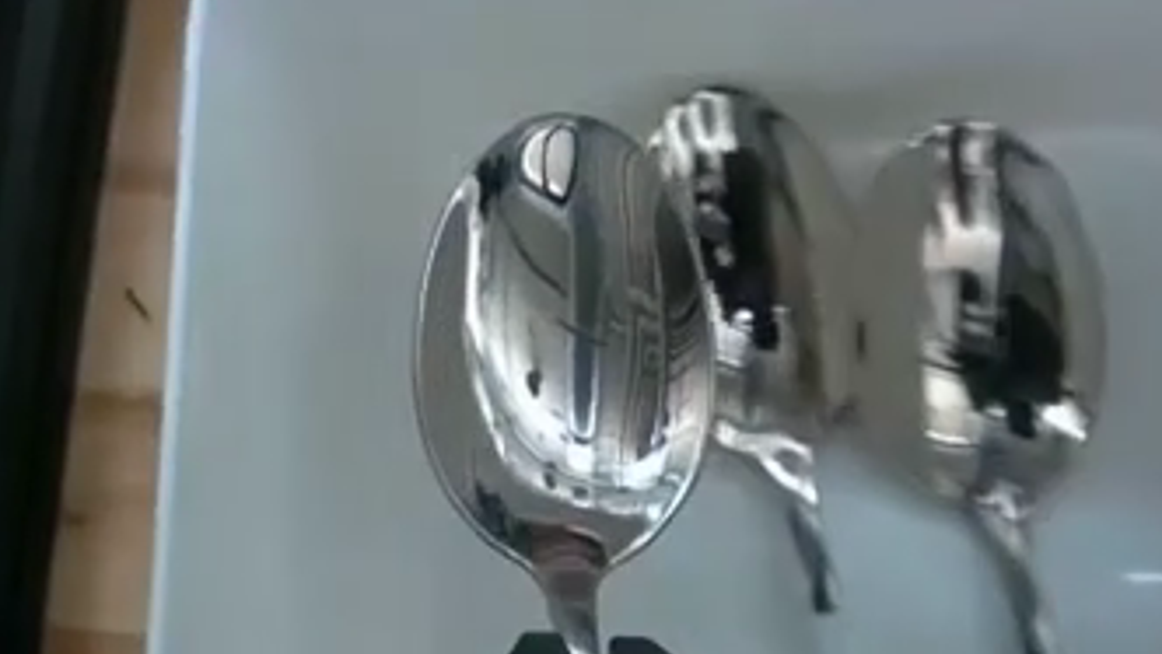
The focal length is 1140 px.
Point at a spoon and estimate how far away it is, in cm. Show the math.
Position in the image: (743, 166)
Opposite edges: (728, 90), (836, 582)
Apparent size = √((836 − 728)² + (582 − 90)²) = 504 px
Physical size ≈ 7.5 cm
Depth = focal length × physical size / apparent size = 1140 × 7.5 / 504 = 17.0 cm
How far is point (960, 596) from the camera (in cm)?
16.9
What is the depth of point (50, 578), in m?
0.206
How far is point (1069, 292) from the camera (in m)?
0.150
